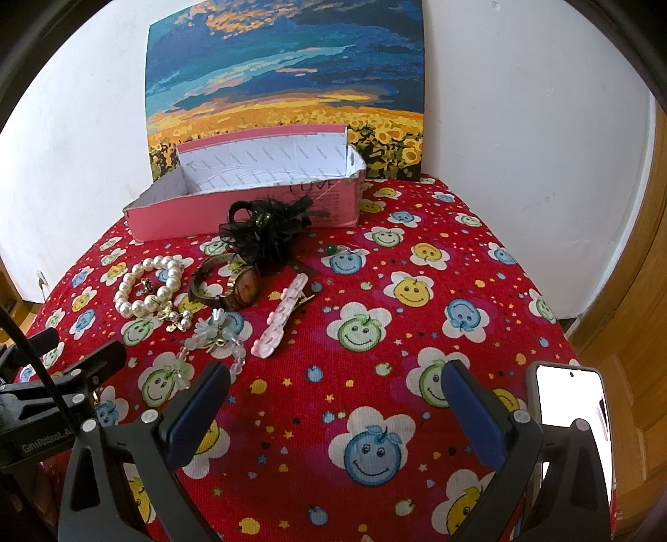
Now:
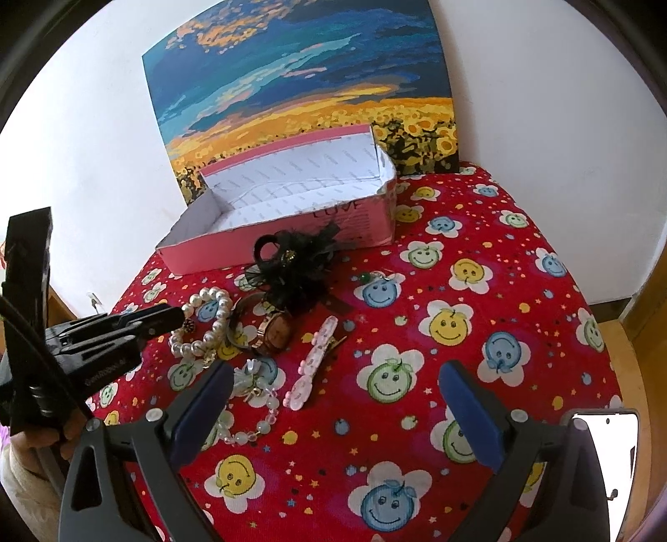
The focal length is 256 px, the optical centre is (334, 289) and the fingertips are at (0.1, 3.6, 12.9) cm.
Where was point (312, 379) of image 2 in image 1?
[283, 327]
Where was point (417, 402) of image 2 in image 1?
[388, 351]
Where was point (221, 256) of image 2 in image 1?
[191, 221]
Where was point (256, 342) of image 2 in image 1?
[225, 292]
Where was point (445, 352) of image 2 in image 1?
[411, 311]
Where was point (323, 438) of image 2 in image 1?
[295, 386]
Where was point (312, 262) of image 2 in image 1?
[288, 223]
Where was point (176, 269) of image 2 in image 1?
[140, 235]
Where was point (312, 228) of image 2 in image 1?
[285, 201]
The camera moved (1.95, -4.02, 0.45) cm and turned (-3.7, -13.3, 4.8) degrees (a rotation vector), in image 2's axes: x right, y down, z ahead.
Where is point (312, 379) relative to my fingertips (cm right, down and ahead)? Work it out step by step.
In image 1: (283, 327)
Lens distortion: small
With the camera's turn undone = (283, 327) rotated by (3.7, 13.3, -4.8) degrees = (346, 311)
Parallax in y = 311 − 379 = -68 px
Pixels from centre = 311 − 289 = 22 px
Depth = (focal length × move down − pixels from centre × move ahead) ÷ parallax = (256 × (-4.02) − 22 × 0.45) ÷ (-68) = (-1029.12 − 9.9) ÷ (-68) = -1039.02 ÷ (-68) = 15.3 cm
Right of the camera ≈ -1.4 cm
Down from the camera ≈ 5.6 cm
Offset = (right, down, depth) − fingertips = (-1.4, 5.6, 15.3) − (0.1, 3.6, 12.9) = (-1.5, 2.0, 2.4) cm
Between the fingers? no
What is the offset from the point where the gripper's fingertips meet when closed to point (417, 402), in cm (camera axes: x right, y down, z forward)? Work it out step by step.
In image 1: (388, 351)
Lens distortion: too large to triangulate
Depth ≈ 12.7 cm
Right of the camera ≈ 4.6 cm
Down from the camera ≈ 6.3 cm
Offset = (right, down, depth) − fingertips = (4.6, 6.3, 12.7) − (0.1, 3.6, 12.9) = (4.5, 2.7, -0.2) cm
Between the fingers? no
